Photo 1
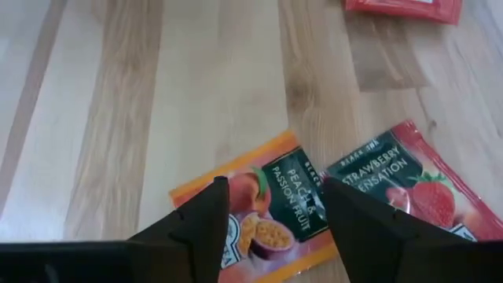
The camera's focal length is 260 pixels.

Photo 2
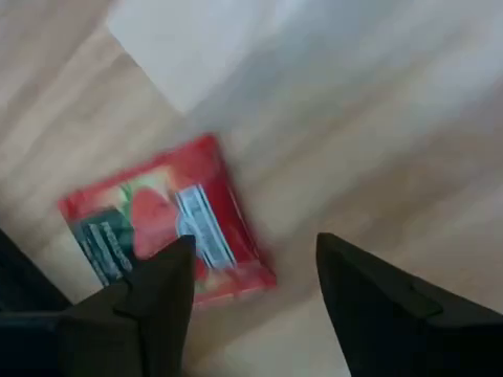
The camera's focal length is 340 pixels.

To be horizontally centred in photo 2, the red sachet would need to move right.
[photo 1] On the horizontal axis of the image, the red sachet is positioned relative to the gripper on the right.
